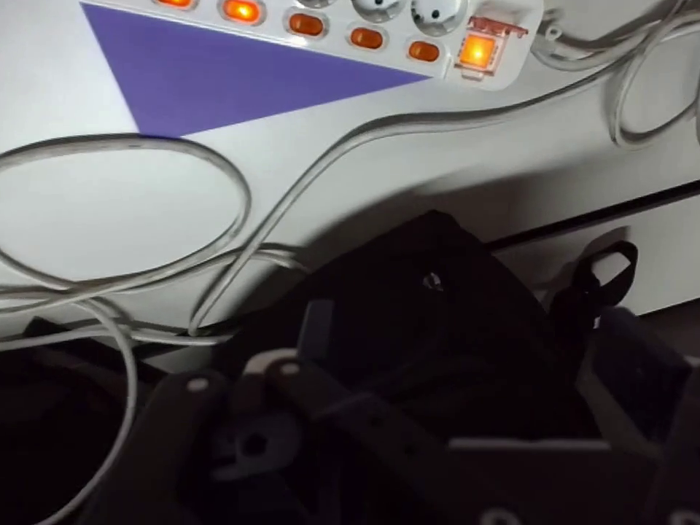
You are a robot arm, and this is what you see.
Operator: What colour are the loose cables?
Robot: The cables are white or light grey.
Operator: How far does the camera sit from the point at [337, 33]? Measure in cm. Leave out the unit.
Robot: 36.2
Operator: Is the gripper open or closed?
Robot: I can't tell for sure, because the gripper is dark and blurry in this view.
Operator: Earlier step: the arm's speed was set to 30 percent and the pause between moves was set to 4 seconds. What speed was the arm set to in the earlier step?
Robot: 30 percent
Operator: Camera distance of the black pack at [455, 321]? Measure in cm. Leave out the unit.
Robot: 40.4
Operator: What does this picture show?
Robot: A dark gripper is in front of a black fabric item on a pale surface, with loose cables, a purple triangle and a power strip with lit orange switches nearby.
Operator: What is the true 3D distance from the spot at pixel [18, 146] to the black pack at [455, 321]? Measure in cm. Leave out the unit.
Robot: 35.7
